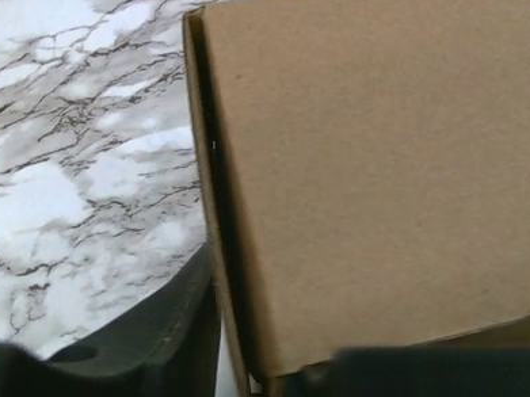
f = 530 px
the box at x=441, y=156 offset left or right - right 1.2 inches
